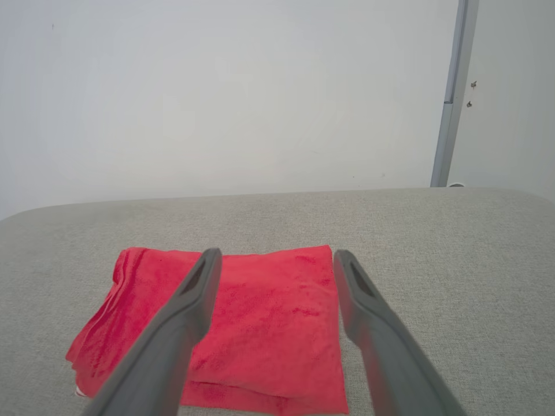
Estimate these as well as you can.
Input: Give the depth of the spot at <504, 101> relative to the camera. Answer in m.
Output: 0.565m.
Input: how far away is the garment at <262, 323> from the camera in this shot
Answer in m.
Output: 0.211m.
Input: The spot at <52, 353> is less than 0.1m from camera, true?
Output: No.
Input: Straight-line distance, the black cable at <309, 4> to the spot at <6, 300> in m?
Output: Black cable not visible.
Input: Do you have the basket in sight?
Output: No.
